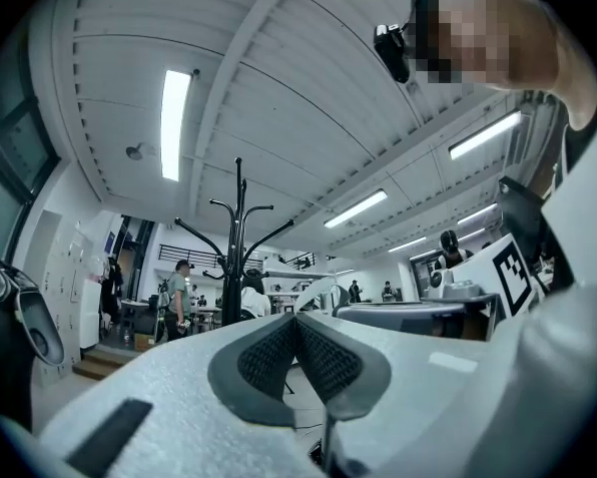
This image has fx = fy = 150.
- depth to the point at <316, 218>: 290.6 centimetres
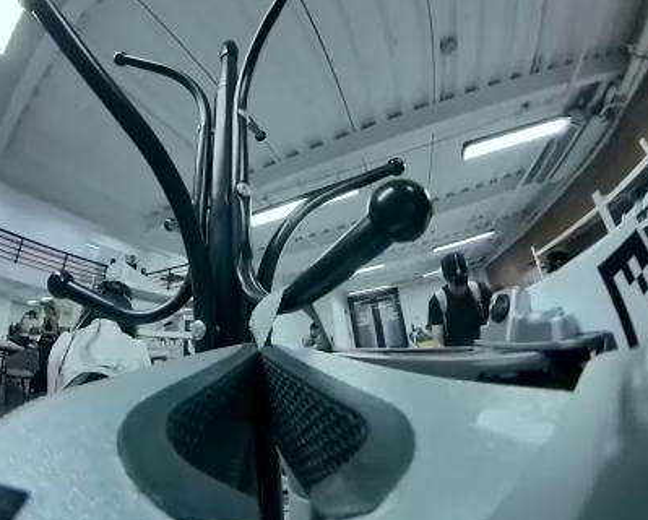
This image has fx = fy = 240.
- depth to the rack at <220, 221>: 15.7 centimetres
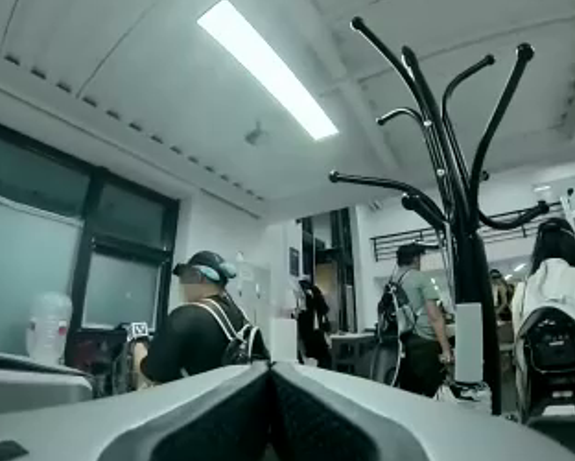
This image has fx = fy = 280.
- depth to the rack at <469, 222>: 34.2 centimetres
